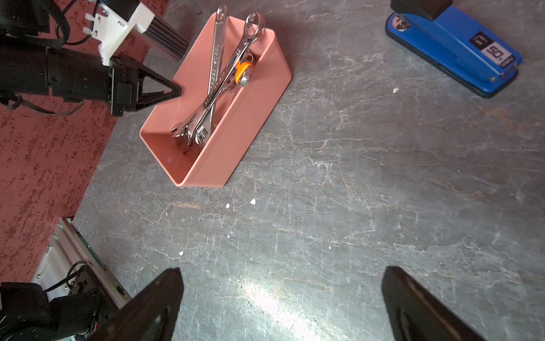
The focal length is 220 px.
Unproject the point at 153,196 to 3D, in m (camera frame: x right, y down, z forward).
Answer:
(-0.240, 0.048, 0.449)

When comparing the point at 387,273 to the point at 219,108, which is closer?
the point at 387,273

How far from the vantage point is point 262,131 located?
351 mm

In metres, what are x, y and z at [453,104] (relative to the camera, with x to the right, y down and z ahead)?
(0.204, -0.069, 0.233)

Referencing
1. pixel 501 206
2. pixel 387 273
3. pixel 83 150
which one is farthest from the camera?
pixel 83 150

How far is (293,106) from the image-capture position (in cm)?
33.4

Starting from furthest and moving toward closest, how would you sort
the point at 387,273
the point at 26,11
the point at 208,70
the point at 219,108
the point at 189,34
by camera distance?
the point at 189,34 → the point at 219,108 → the point at 208,70 → the point at 26,11 → the point at 387,273

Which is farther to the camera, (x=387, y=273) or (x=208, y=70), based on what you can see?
(x=208, y=70)

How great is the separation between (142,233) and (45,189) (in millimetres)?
360

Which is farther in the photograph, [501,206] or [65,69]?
[65,69]

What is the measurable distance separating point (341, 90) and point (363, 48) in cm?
6.5

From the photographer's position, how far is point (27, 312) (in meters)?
0.342

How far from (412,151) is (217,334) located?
0.339 metres

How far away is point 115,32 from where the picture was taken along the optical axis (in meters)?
0.274

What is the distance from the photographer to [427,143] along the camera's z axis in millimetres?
238

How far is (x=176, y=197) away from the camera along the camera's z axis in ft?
1.363

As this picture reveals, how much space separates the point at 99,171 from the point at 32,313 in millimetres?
316

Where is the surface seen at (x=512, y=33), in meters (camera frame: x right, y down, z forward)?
(0.262, -0.139, 0.219)

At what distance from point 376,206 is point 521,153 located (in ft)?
0.455

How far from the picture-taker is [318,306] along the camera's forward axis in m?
0.259

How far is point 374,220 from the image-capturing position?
0.249m

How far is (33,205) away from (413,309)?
81.8 centimetres

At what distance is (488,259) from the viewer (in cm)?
19.6
